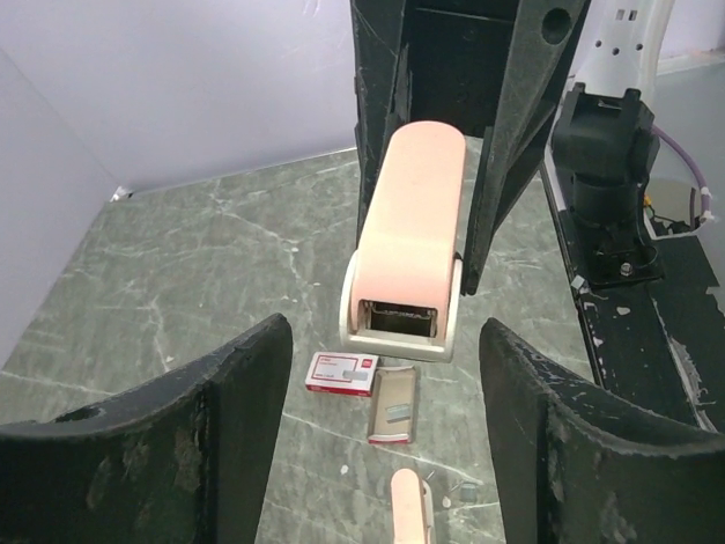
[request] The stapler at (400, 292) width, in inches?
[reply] Around 0.9 in across.
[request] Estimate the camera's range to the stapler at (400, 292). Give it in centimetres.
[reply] About 11.2 cm from the camera.
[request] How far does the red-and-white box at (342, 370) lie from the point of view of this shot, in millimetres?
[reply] 484 mm.
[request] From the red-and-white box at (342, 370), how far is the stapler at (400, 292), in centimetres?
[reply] They're about 38.9 cm apart.
